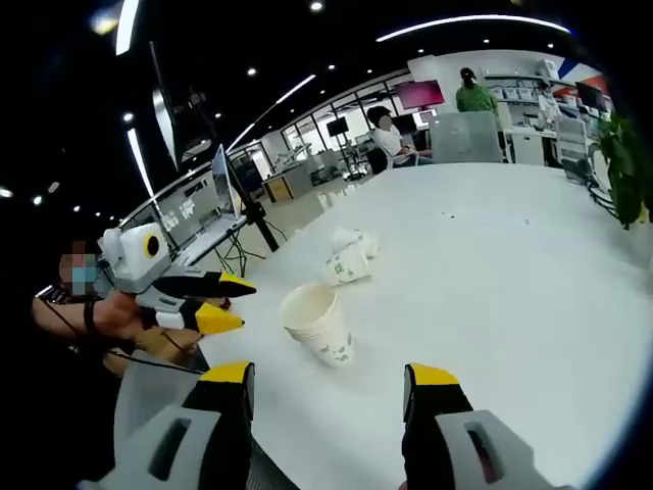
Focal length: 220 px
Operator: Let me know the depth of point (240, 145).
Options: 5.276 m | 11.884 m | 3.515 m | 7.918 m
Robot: 5.276 m
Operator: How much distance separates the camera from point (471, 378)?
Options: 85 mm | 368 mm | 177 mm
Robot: 177 mm
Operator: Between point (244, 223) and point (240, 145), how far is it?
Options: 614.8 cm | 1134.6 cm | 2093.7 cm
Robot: 614.8 cm
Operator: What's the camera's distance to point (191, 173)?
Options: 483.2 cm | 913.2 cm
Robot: 483.2 cm
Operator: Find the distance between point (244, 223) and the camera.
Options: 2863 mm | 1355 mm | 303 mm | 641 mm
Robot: 641 mm
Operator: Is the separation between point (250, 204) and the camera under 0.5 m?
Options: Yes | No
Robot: No
